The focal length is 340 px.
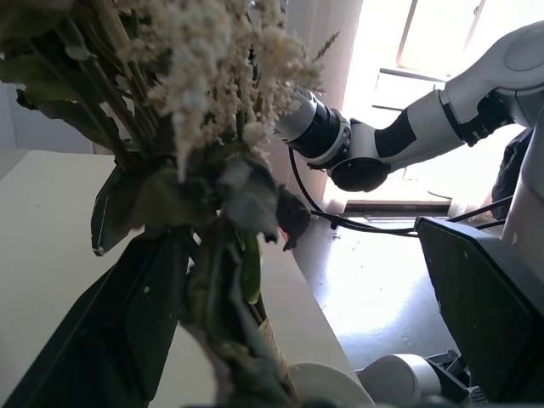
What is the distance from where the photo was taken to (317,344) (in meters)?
0.326

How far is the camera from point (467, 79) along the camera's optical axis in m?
0.311

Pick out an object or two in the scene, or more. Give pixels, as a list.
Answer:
- green leaves (242, 205)

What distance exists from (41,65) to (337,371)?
15.4cm

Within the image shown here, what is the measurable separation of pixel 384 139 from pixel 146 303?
345 millimetres

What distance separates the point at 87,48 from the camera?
2.80 inches

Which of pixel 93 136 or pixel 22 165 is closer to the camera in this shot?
pixel 93 136

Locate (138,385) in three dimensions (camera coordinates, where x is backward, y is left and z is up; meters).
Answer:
(-0.068, 0.028, -0.037)

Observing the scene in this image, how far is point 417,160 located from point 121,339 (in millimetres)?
364

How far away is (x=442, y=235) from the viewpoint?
9.0 centimetres

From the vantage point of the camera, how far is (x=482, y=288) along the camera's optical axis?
0.072 meters

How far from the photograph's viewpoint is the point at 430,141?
34.0 cm

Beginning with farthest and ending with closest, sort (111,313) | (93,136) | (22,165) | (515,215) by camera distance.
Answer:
(22,165)
(515,215)
(93,136)
(111,313)

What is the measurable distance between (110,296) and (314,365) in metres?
0.117

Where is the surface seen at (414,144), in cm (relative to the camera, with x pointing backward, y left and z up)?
(-34.8, -14.9, 6.5)

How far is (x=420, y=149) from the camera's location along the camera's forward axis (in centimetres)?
34.9

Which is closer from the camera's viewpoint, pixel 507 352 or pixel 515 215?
pixel 507 352

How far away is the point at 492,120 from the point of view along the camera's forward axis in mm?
310
